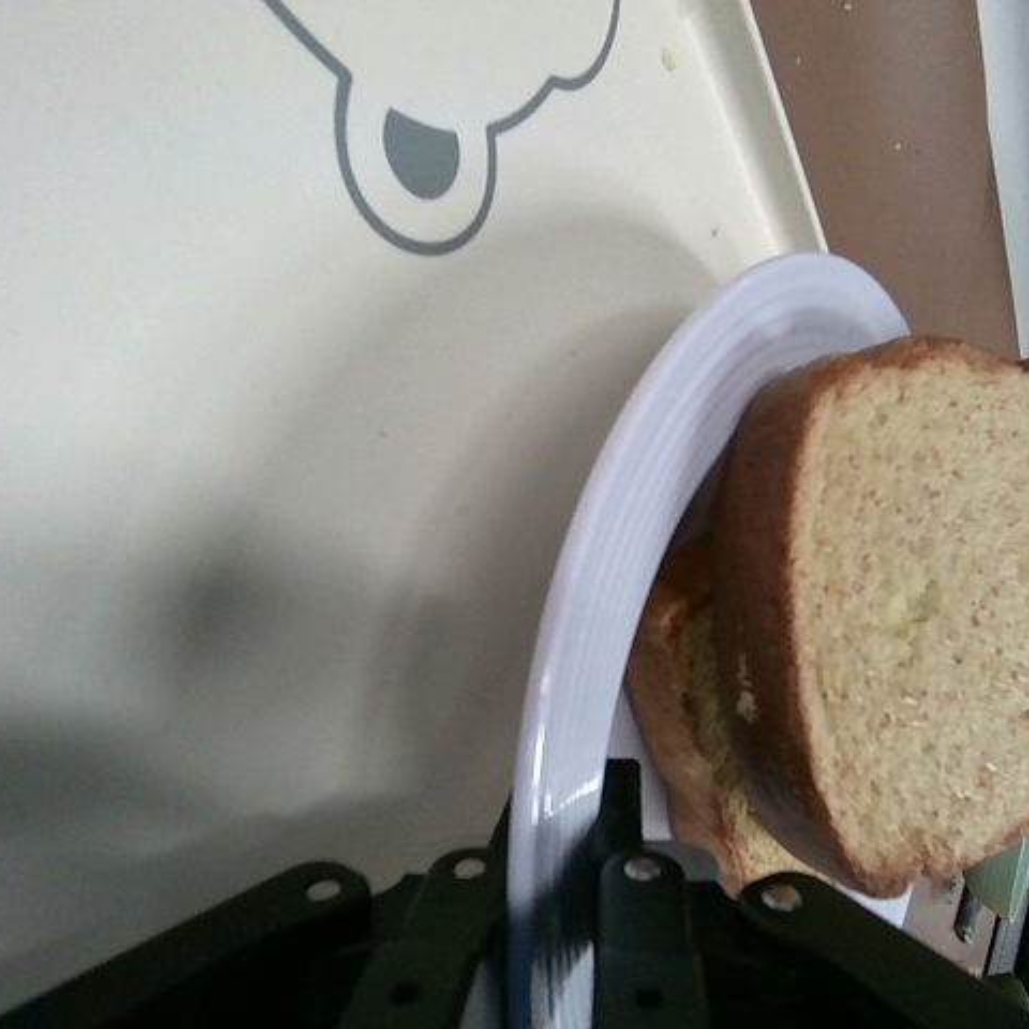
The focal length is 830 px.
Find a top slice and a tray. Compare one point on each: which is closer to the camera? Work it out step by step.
Top slice: at (927, 624), depth ≈ 17.0 cm
Tray: at (194, 431), depth ≈ 11.7 cm
Depths: 11.7 < 17.0
Answer: tray
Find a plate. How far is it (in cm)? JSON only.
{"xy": [579, 646], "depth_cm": 11.5}
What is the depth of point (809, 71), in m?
0.260
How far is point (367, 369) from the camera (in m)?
0.140
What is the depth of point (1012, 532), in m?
0.191
